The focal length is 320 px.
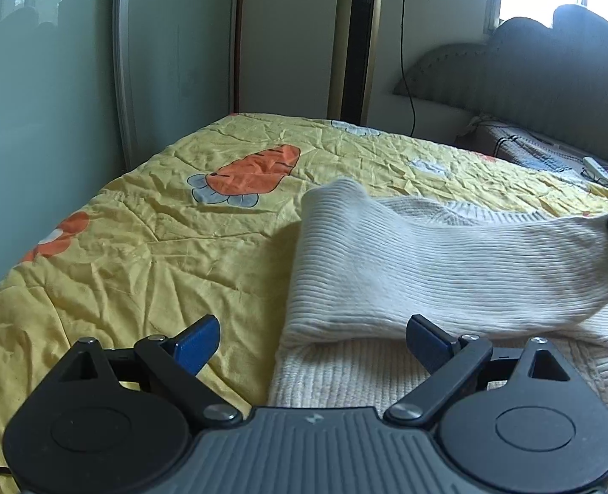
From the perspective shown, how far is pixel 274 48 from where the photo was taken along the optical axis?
4.157 ft

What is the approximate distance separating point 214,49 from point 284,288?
126.6 cm

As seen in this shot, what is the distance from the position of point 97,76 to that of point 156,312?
73.1cm

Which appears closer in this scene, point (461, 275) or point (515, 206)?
point (461, 275)

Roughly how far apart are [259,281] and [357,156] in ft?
1.089

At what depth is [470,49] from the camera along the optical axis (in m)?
1.069

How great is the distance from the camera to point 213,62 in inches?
44.66

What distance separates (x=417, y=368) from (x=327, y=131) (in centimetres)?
52.9

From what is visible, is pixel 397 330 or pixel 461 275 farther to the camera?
pixel 461 275

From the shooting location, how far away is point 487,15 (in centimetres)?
97.3

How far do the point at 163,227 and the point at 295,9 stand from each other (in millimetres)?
1347

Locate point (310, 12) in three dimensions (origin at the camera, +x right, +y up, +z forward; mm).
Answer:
(19, 1044, 1137)

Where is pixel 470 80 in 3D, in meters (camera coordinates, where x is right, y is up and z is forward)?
(0.746, 0.751, 1.147)

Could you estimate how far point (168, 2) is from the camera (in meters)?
0.704

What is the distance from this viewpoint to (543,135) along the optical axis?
3.931ft

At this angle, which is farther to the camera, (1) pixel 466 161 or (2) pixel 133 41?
(2) pixel 133 41

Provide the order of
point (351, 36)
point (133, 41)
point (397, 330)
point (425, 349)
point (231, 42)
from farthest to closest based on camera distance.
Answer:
point (231, 42), point (351, 36), point (133, 41), point (397, 330), point (425, 349)

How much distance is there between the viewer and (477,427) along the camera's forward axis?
50 millimetres

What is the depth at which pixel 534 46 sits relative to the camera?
95.8 centimetres

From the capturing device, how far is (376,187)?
0.410 meters

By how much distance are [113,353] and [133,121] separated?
881 mm

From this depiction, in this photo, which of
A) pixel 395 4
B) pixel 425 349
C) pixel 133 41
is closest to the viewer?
pixel 425 349

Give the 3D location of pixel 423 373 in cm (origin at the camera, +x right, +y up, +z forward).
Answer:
(7.4, -7.9, 17.7)
